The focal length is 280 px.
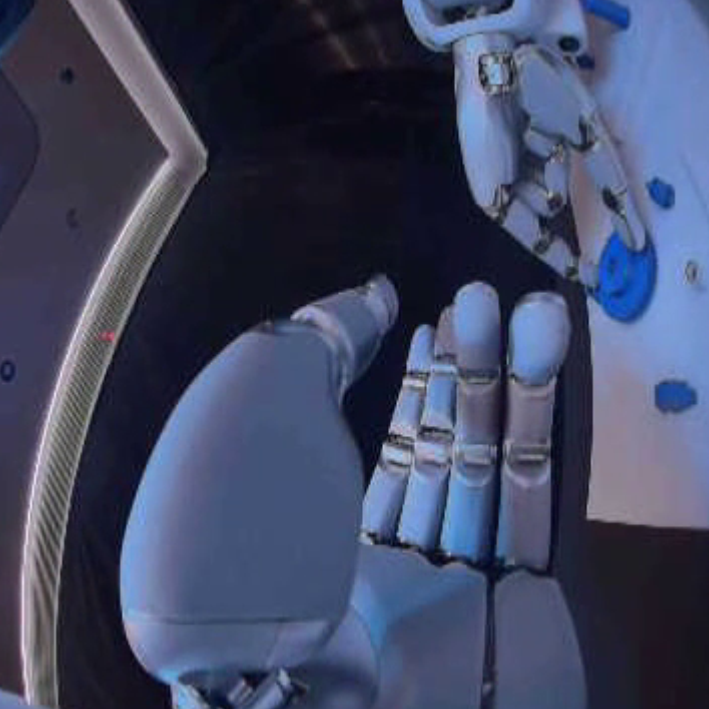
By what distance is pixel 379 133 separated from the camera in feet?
3.873

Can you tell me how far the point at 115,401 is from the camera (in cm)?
102.6

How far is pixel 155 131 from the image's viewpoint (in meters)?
1.292

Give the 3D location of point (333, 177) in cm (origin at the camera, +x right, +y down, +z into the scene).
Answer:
(-9.1, -64.8, 114.6)

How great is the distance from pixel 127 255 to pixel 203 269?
560 mm

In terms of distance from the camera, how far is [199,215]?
4.337 ft

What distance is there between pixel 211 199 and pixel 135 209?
49.8cm

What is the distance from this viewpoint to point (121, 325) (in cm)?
110.2

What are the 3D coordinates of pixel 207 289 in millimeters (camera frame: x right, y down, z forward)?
(-660, -246, 1109)

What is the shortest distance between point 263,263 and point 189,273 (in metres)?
0.460

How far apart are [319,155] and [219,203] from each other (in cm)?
60.8

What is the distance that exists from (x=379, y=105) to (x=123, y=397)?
1797mm

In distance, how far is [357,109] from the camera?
1312 millimetres

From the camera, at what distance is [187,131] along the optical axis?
4.781ft

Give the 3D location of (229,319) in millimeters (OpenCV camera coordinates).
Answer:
(-497, -119, 1012)

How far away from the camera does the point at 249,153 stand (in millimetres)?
1469

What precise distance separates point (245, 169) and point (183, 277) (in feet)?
2.116

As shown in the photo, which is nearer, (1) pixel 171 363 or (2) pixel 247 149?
(1) pixel 171 363

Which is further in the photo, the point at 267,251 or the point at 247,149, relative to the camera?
the point at 247,149

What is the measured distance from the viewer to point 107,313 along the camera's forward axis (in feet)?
3.435
